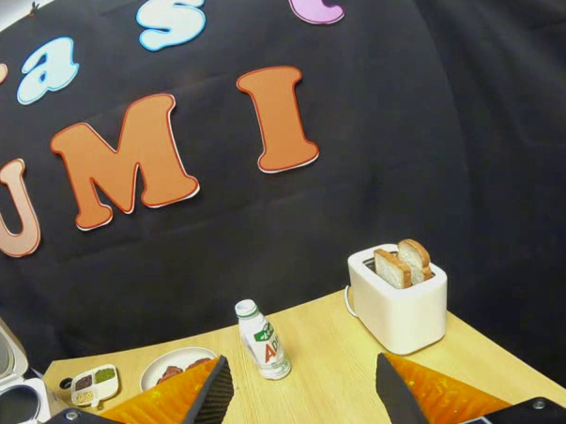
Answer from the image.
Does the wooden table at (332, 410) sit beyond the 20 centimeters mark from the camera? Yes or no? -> yes
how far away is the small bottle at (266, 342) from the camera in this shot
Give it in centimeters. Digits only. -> 45.9
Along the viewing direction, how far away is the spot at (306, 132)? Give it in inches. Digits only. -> 29.2
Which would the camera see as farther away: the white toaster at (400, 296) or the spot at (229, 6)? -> spot at (229, 6)
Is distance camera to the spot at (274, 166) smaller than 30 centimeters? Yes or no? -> no
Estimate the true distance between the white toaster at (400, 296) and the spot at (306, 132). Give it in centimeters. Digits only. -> 51.3
